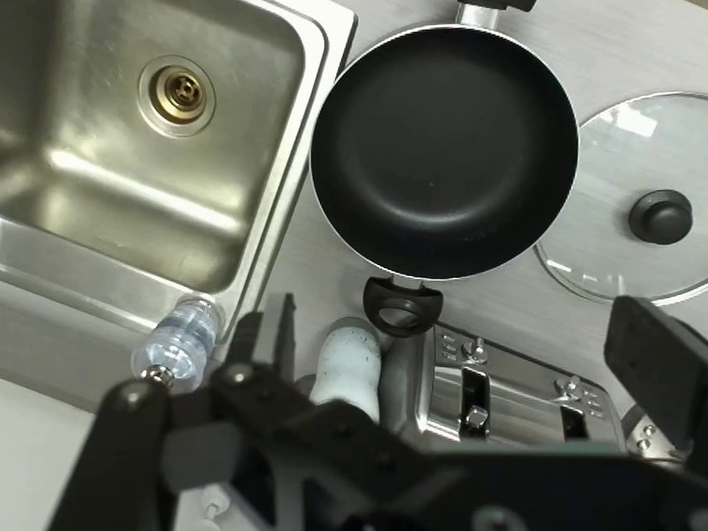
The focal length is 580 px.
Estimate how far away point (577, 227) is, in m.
0.655
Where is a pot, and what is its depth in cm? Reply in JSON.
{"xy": [441, 155], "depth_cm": 64.5}
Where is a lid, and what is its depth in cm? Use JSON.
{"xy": [707, 224], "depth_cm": 63.4}
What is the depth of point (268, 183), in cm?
69.6
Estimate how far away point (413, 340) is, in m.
0.698
